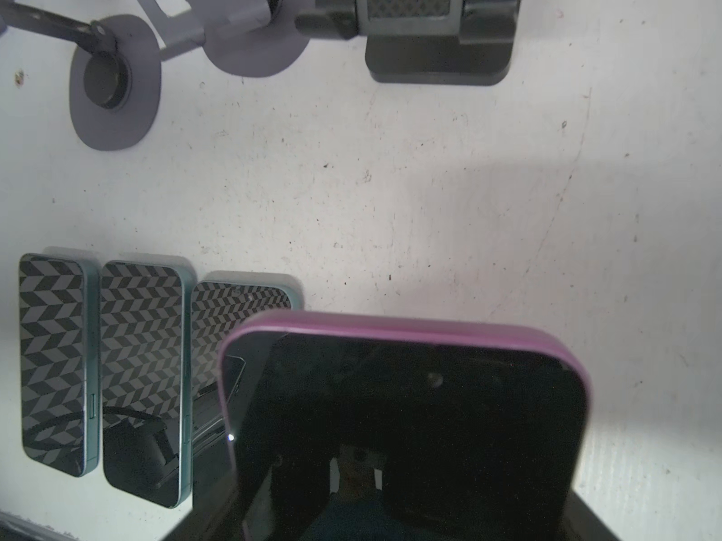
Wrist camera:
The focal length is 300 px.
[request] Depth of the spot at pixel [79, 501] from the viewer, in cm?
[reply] About 23.7 cm.
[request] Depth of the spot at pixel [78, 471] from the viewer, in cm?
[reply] About 23.0 cm.
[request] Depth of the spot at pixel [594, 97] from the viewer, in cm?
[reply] About 12.7 cm.
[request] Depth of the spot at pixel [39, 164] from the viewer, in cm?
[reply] About 25.2 cm.
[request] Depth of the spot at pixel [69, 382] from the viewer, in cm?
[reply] About 23.4 cm.
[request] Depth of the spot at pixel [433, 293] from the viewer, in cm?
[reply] About 14.9 cm.
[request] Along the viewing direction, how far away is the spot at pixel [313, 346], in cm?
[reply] That's 6.3 cm.
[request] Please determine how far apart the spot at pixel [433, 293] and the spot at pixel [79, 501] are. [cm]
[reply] I get 30.4 cm.
